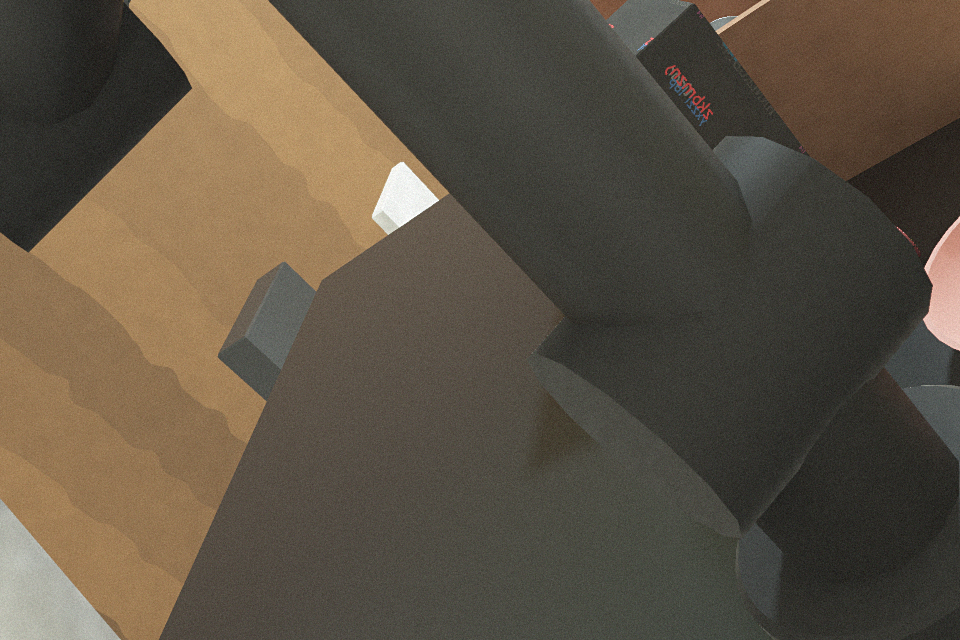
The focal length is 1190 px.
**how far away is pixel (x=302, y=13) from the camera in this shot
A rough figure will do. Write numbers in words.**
three hundred forty millimetres

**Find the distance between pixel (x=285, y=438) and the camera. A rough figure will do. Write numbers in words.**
one thousand thirty millimetres

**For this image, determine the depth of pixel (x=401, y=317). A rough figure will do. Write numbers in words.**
one thousand forty-five millimetres

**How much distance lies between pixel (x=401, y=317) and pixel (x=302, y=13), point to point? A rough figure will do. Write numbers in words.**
seven hundred ten millimetres

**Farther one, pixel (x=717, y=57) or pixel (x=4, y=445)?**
pixel (x=4, y=445)

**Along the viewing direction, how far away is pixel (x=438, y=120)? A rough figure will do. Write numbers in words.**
three hundred forty-eight millimetres

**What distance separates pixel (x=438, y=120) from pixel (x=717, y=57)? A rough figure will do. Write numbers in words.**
two hundred sixty-three millimetres

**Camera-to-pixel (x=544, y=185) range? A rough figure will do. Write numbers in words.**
three hundred fifty-three millimetres

